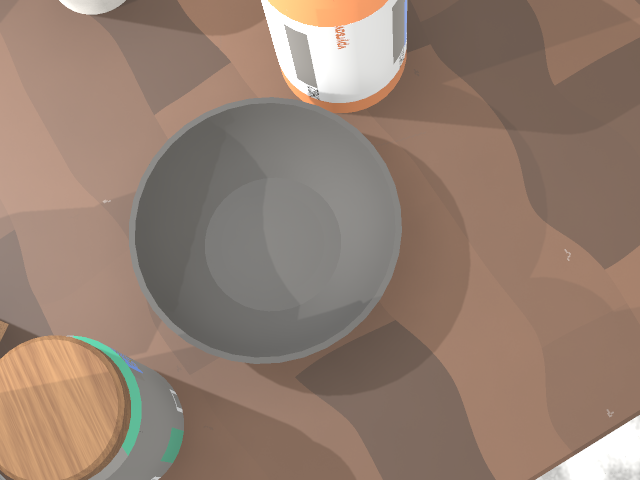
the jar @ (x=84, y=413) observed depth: 41.8 cm.
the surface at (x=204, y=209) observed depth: 54.4 cm.
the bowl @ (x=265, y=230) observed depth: 54.3 cm.
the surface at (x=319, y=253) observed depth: 53.8 cm.
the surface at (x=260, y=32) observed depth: 57.3 cm.
